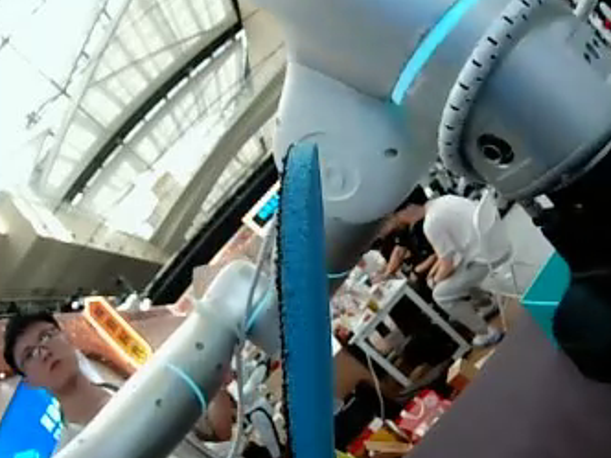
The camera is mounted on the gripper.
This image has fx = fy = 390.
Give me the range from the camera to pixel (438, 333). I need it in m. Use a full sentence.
Relative to the camera, pixel (438, 333) sits at a depth of 2.57m.
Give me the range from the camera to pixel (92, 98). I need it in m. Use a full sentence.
Relative to the camera, pixel (92, 98) sits at a depth of 5.06m.
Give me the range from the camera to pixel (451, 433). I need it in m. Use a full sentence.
Relative to the camera, pixel (451, 433) sits at a depth of 0.74m.
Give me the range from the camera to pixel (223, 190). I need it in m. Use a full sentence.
Relative to the camera, pixel (223, 190) sits at a depth of 7.76m.
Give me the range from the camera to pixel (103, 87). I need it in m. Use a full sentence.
Relative to the camera, pixel (103, 87) sits at a depth of 5.09m.
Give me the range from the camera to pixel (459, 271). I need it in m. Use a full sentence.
Relative to the camera, pixel (459, 271) sits at a depth of 2.33m.
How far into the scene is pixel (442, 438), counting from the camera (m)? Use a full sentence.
Relative to the camera, pixel (442, 438) sits at a depth of 0.75m.
